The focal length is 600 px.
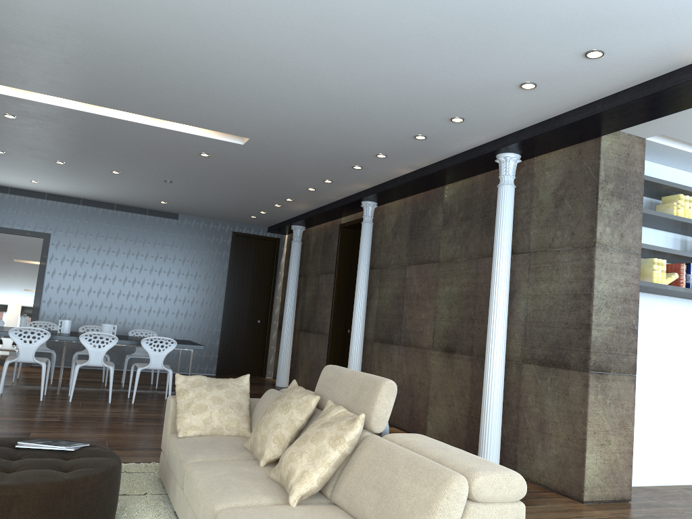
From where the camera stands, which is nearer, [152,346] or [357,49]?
[357,49]

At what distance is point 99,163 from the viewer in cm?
794

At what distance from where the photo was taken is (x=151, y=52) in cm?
431

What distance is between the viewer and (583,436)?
4.67 m

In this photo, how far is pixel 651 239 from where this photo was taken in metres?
5.63

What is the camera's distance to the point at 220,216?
11.3 meters

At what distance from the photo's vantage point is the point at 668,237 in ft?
18.8

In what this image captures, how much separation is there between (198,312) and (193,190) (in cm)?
314

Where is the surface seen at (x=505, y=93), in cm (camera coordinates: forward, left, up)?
(445, -118, 123)

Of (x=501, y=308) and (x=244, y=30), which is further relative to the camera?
(x=501, y=308)

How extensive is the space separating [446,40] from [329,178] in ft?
12.9

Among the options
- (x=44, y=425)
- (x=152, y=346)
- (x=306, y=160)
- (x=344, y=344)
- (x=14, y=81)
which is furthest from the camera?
(x=344, y=344)

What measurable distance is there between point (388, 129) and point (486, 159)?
1.03 m

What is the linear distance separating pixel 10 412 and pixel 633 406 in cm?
584

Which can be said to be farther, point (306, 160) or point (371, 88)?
point (306, 160)

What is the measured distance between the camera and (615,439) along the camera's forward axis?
4.76 meters

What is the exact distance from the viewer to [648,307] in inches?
219

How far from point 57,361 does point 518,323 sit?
327 inches

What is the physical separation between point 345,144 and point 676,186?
3054mm

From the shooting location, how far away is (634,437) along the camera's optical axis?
17.7 ft

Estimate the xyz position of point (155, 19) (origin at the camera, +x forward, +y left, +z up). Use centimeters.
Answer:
(380, 121, 153)

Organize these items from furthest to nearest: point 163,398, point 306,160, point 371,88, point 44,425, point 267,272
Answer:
point 267,272 > point 163,398 > point 306,160 > point 44,425 > point 371,88

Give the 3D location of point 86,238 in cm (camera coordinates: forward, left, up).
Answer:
(1073, 464, 37)
